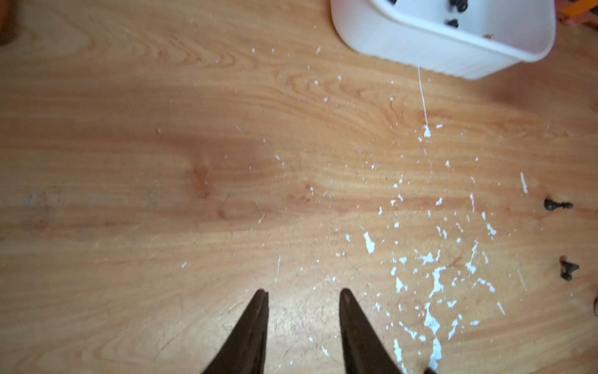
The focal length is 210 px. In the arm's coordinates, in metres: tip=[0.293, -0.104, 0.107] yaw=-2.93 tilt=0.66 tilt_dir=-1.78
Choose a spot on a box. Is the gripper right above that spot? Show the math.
Box: at (404, 48)
Spot straight below the gripper: (270, 256)
Offset right in the picture ≈ 0.119 m
Offset up in the picture ≈ 0.182 m
Picture right, in the arm's axes = (cos(yaw), sin(yaw)) = (cos(-2.93), sin(-2.93)) = (-0.978, -0.210)
Picture up, in the arm's axes = (-sin(yaw), cos(yaw)) = (0.210, -0.978)
Move = offset right × picture right + offset up × picture up = 0.119 × (-0.978, -0.210) + 0.182 × (0.210, -0.978) = (-0.078, -0.203) m
New position = tip + move = (0.293, -0.104) + (-0.078, -0.203) = (0.215, -0.307) m
Distance to move = √((-0.078)² + (-0.203)²) = 0.217 m
Lined up (within 0.02 m)? 0.217 ≥ 0.02, so no
